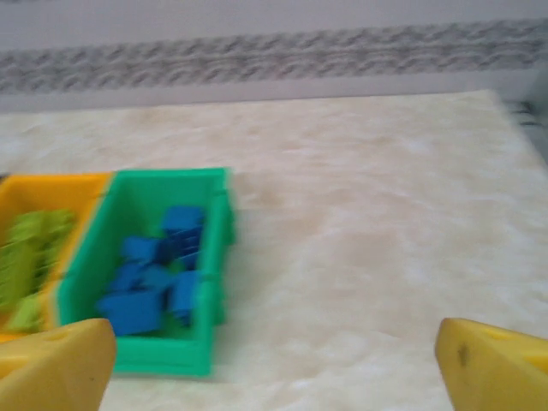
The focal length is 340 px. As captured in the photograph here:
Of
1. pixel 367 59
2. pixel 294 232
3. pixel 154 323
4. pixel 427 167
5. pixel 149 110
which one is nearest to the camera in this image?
pixel 154 323

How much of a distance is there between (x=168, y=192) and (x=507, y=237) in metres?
0.354

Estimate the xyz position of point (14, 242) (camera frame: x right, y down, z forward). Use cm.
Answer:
(-25.5, 3.3, 32.8)

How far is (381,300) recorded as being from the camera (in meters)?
0.313

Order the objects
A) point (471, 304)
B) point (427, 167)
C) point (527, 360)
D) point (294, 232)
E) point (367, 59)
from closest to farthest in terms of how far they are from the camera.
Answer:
1. point (527, 360)
2. point (471, 304)
3. point (294, 232)
4. point (427, 167)
5. point (367, 59)

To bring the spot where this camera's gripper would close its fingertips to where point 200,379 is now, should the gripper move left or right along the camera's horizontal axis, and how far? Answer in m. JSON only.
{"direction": "left", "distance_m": 0.062}

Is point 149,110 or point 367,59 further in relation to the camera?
point 149,110

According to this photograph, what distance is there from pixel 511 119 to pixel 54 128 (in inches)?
27.75

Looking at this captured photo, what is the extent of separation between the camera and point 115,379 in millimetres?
286

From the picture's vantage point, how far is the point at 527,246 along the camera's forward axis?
13.33 inches

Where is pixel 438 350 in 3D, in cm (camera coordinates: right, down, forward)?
(4.6, 3.9, 9.3)

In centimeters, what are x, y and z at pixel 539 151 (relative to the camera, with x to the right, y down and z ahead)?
(35.8, -7.7, 44.9)

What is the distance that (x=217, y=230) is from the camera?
29.1cm

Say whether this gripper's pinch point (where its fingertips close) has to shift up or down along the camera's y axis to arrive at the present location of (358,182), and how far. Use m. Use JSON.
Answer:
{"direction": "up", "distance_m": 0.068}

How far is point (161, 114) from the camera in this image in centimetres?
55.2

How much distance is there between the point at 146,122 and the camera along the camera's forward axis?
1.767 ft

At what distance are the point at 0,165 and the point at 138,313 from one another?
0.397 m

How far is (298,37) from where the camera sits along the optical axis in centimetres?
47.6

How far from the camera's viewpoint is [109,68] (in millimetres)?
523

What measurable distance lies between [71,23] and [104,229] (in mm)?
354

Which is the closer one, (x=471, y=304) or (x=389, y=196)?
(x=471, y=304)

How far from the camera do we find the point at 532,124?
1.612ft

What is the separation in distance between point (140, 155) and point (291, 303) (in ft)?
1.035

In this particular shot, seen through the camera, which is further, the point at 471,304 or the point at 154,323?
the point at 471,304

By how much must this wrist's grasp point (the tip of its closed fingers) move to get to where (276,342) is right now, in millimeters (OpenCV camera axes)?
(1, 83, 203)

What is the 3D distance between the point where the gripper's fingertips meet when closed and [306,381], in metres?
0.210

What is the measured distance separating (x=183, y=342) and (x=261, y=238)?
0.147m
